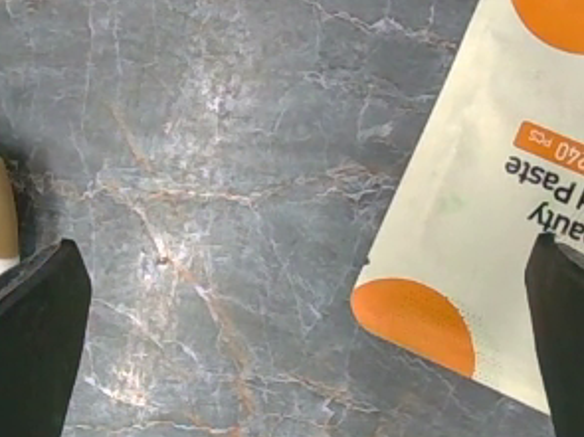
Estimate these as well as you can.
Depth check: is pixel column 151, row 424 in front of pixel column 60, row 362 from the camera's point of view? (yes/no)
No.
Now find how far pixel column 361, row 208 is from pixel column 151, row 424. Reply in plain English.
Pixel column 361, row 208 lies at a distance from pixel column 151, row 424 of about 8.6cm.
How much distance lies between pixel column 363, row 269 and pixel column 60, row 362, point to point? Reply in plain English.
The direct distance between pixel column 363, row 269 and pixel column 60, row 362 works out to 10.6cm.
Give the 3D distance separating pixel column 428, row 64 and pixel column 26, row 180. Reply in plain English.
From pixel column 428, row 64 to pixel column 26, row 180 it is 11.9cm.
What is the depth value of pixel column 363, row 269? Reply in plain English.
The picture puts pixel column 363, row 269 at a depth of 22.5cm.
